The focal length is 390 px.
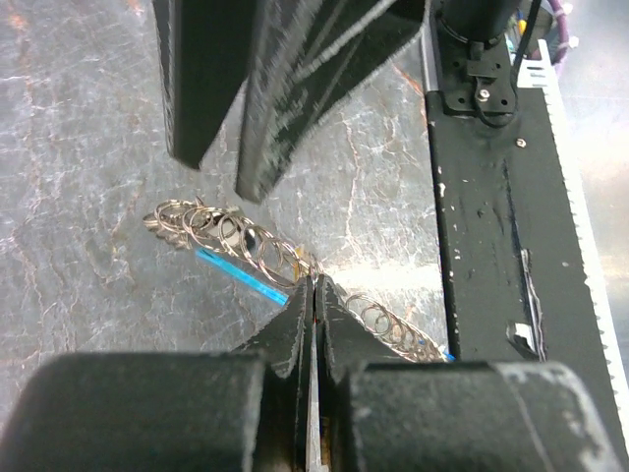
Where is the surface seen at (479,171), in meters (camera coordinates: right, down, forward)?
(0.136, -0.056, 0.329)

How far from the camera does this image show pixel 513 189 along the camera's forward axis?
0.326 meters

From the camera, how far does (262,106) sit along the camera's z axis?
9.8 centimetres

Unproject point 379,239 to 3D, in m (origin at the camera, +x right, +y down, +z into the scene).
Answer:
(0.047, 0.002, 0.306)

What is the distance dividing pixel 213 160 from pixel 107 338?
6.08 inches

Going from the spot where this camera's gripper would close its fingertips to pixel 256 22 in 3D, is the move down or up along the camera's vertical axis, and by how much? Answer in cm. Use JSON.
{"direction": "up", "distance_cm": 6.9}

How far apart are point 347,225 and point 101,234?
0.188 metres

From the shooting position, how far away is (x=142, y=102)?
0.325 meters

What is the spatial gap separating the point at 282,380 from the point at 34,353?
0.298m

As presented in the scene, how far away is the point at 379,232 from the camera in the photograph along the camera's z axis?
1.010ft

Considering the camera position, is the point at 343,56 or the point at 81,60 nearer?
the point at 343,56

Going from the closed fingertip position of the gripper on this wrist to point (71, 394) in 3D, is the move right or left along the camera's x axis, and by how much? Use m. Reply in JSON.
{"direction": "left", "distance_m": 0.019}

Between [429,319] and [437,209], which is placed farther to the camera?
[437,209]

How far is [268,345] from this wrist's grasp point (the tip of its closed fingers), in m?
0.066

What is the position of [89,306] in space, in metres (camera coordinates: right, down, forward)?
(-0.164, 0.049, 0.273)

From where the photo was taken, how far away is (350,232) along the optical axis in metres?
0.306

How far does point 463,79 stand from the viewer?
1.143 feet

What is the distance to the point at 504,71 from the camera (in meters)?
0.353

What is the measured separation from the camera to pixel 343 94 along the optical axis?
0.402ft

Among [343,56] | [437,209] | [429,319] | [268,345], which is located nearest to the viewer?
[268,345]

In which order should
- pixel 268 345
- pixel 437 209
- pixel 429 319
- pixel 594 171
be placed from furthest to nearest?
1. pixel 594 171
2. pixel 437 209
3. pixel 429 319
4. pixel 268 345

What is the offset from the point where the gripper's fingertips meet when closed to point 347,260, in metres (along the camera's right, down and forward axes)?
(0.023, -0.001, 0.150)

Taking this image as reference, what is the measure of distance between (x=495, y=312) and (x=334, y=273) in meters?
0.127

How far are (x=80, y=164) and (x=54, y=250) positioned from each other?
71mm

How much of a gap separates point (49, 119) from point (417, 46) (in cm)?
33.2

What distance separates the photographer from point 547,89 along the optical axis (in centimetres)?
36.2

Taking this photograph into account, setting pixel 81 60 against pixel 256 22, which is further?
pixel 81 60
